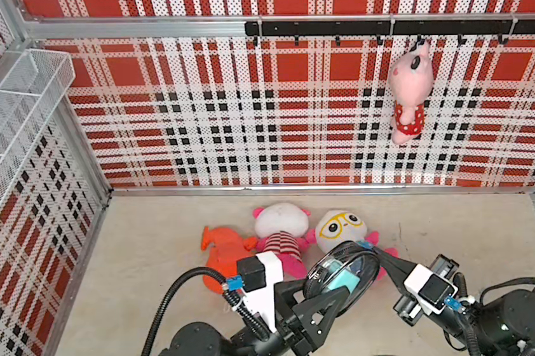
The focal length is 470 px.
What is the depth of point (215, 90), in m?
1.057
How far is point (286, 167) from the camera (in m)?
1.253
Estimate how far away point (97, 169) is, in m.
1.206
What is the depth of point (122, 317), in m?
0.987
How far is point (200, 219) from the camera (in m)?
1.187
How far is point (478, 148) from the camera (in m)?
1.204
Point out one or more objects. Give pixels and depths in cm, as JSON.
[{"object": "pink hanging plush toy", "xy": [412, 71], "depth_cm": 91.4}, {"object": "black hook rail", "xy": [326, 27], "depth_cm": 90.3}, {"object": "white wire mesh basket", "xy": [6, 126], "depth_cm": 81.3}]
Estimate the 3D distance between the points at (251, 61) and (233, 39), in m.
0.061
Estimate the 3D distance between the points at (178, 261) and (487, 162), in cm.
82.9
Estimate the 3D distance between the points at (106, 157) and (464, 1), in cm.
90.9
